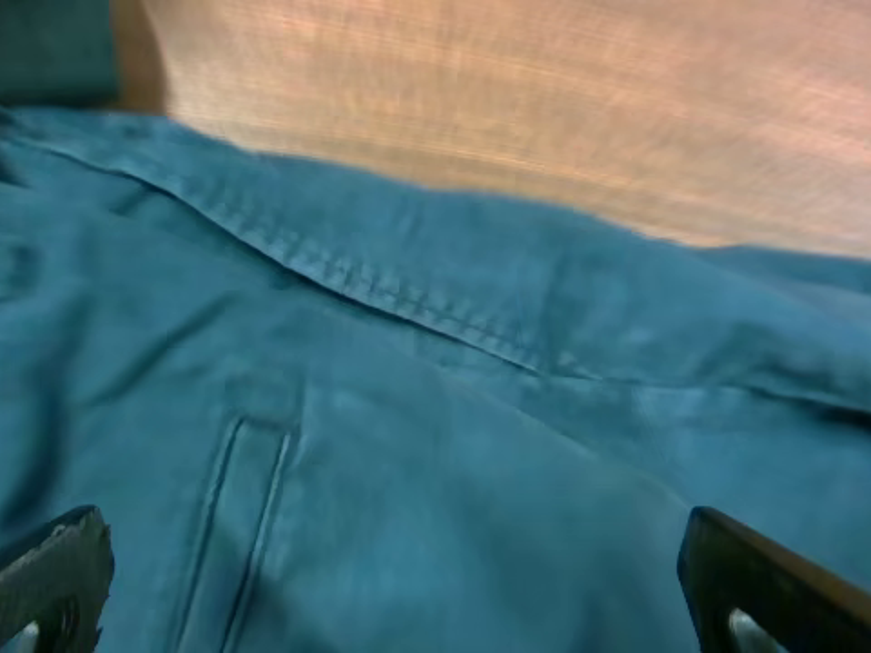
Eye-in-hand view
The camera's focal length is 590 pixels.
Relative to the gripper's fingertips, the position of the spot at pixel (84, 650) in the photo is lower.
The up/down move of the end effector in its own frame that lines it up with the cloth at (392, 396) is 4 centimeters down.
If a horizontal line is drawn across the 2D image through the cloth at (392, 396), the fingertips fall below it.
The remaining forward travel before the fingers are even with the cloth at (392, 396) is 11 centimeters.
